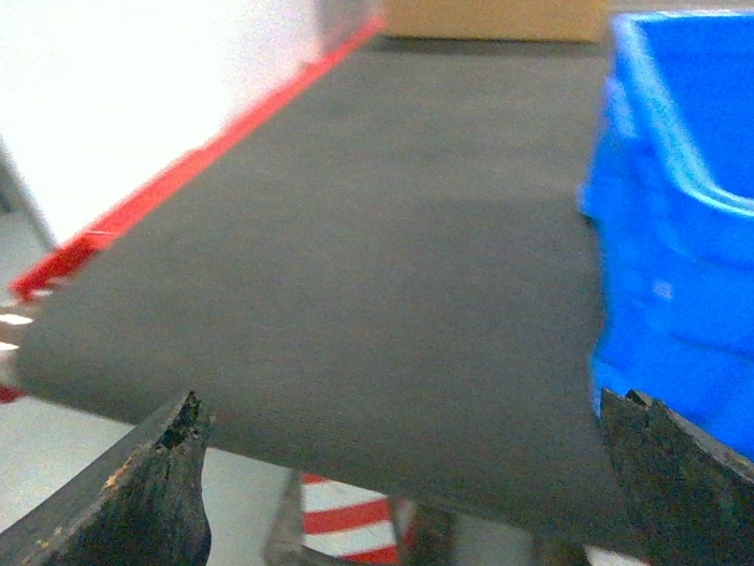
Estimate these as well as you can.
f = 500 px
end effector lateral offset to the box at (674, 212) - right by 12.8 centimetres
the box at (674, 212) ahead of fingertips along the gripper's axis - 13.6 centimetres
